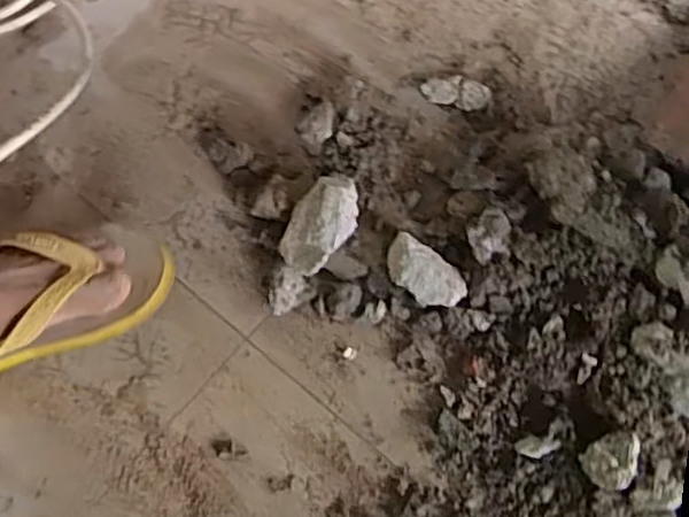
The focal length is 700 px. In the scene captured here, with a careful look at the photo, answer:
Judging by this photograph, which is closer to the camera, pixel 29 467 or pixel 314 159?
pixel 29 467

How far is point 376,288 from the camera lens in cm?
56.0

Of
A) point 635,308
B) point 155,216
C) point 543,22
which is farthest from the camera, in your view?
point 543,22

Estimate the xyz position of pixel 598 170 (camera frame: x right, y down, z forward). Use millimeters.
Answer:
(199, -69, 548)

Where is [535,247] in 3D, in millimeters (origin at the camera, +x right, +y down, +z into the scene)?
(146, -8, 537)

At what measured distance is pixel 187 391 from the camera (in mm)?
545

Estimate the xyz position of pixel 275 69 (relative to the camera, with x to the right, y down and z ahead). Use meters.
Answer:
(-0.066, -0.179, 0.664)

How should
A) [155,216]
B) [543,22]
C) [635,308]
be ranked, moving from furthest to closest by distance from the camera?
[543,22], [155,216], [635,308]

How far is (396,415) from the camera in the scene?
0.529 metres

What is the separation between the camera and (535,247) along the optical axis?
53.7cm

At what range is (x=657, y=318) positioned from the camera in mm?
503

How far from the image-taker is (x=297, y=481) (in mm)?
513

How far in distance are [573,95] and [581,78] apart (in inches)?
0.80

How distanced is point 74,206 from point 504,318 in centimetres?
38.0

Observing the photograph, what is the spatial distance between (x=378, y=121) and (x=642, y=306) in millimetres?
273

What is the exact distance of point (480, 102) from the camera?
2.042 ft

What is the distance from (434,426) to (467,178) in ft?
0.660

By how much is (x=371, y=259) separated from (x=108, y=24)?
367 millimetres

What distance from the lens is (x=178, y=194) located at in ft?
2.017

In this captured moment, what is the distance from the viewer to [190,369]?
0.552 meters

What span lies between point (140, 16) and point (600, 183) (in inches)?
18.42

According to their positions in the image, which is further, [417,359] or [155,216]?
[155,216]
